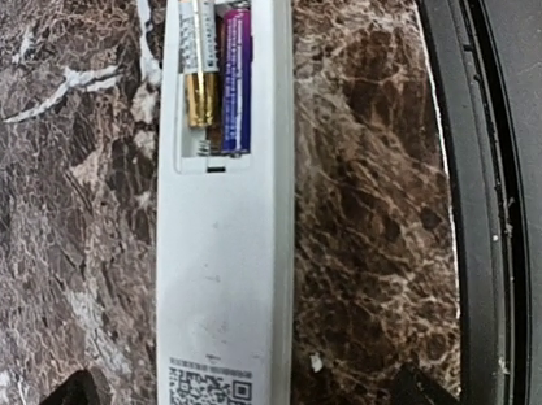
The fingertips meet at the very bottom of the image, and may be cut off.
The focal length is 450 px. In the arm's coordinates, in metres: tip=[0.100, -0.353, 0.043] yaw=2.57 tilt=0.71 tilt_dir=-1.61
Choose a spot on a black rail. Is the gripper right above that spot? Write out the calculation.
Black rail: pixel (533, 168)
Spot straight below the gripper: (266, 377)
Gap right in the picture ≈ 0.071 m
Gap up in the picture ≈ 0.050 m
Picture right, in the arm's axes = (cos(yaw), sin(yaw)) = (cos(2.57), sin(2.57)) = (-0.841, 0.541)
Picture up, in the arm's axes = (-sin(yaw), cos(yaw)) = (-0.541, -0.841)
Move = gap right × picture right + gap up × picture up = 0.071 × (-0.841, 0.541) + 0.050 × (-0.541, -0.841) = (-0.087, -0.004) m
Target = tip + move = (0.100, -0.353) + (-0.087, -0.004) = (0.013, -0.357) m
Distance to move = √((-0.087)² + (-0.004)²) = 0.087 m
Lined up (within 0.02 m)? 0.087 ≥ 0.02, so no
